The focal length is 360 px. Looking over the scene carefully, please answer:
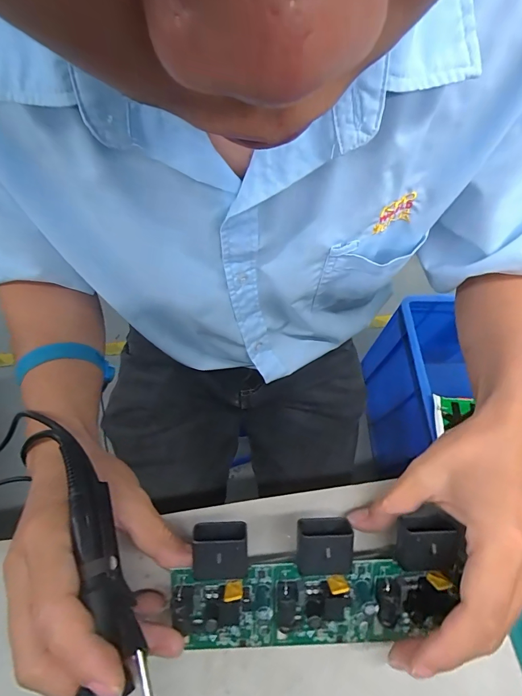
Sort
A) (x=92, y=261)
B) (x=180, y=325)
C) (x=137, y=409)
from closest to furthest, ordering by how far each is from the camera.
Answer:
(x=92, y=261)
(x=180, y=325)
(x=137, y=409)

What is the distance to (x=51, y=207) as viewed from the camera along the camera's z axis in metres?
0.271

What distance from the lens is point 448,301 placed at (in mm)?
791

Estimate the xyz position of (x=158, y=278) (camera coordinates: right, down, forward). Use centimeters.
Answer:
(-9.3, -6.2, 32.8)

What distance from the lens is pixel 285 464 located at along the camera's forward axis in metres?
0.493

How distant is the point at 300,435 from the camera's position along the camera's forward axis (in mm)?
500

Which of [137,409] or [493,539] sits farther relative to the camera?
[137,409]

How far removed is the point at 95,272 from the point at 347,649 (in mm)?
349

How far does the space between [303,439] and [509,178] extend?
365 mm

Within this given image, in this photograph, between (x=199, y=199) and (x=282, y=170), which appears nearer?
(x=282, y=170)

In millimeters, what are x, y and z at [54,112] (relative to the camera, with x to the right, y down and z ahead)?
(-118, -134, 207)

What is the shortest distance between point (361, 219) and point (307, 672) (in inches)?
12.15

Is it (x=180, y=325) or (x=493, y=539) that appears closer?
(x=493, y=539)

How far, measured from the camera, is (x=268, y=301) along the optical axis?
1.249ft

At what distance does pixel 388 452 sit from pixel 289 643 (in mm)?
757

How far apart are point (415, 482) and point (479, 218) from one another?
206 millimetres

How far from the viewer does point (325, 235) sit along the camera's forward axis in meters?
0.287

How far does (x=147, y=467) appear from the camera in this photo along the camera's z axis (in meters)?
0.469

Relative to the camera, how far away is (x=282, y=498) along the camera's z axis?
27.4cm

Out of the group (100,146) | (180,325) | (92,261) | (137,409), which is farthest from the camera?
(137,409)

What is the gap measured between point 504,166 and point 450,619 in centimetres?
27.7

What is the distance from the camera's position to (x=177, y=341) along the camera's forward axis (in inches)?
16.49

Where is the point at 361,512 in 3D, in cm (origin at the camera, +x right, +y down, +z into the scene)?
(7.0, 11.4, 25.3)
